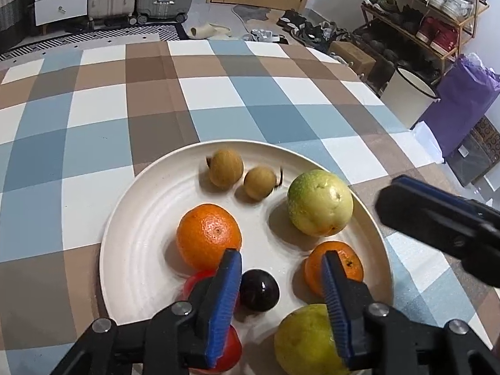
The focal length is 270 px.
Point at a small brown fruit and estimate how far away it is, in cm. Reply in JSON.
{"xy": [226, 163], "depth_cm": 24.5}
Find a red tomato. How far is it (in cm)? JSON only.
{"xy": [229, 359], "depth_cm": 14.6}
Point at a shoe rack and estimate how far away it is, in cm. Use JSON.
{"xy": [465, 27], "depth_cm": 128.3}
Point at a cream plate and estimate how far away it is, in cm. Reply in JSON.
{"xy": [143, 269], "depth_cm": 18.9}
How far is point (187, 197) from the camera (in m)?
0.242
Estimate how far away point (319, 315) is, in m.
0.158
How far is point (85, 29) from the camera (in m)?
1.255
